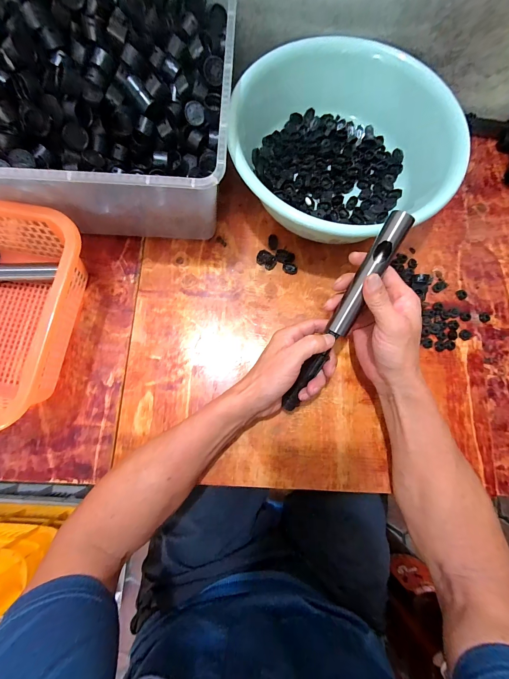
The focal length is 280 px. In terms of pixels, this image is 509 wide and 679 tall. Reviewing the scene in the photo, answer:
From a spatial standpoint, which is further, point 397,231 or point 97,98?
point 97,98

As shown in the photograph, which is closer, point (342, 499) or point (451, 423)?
point (451, 423)

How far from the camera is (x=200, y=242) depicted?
0.42 m

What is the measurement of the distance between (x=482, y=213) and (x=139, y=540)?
663 millimetres

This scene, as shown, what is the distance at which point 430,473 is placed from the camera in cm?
30.8

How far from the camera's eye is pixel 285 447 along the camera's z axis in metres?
0.36

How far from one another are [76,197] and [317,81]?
38.2 cm

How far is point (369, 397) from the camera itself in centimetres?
38.0

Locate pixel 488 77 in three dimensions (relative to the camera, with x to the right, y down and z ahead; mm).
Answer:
(360, -403, 429)

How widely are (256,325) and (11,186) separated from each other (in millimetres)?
318

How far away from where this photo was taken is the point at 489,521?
294mm

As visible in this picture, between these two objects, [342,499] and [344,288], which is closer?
[344,288]

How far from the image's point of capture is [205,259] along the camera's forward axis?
41.3 centimetres

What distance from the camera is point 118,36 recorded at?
310mm

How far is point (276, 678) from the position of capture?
242 millimetres

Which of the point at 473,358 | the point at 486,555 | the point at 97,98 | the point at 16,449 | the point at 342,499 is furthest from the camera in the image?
the point at 342,499

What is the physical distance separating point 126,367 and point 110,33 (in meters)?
0.39

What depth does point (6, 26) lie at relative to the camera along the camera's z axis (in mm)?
293

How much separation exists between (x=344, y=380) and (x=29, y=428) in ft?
1.38

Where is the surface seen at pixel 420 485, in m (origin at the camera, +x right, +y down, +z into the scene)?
(0.187, 0.165, 0.314)

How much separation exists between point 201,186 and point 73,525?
37.0 cm

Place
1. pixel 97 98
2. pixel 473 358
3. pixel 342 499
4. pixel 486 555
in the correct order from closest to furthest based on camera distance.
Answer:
pixel 486 555, pixel 97 98, pixel 473 358, pixel 342 499

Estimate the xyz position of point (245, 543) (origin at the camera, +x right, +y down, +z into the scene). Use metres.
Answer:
(-0.015, 0.324, 0.441)
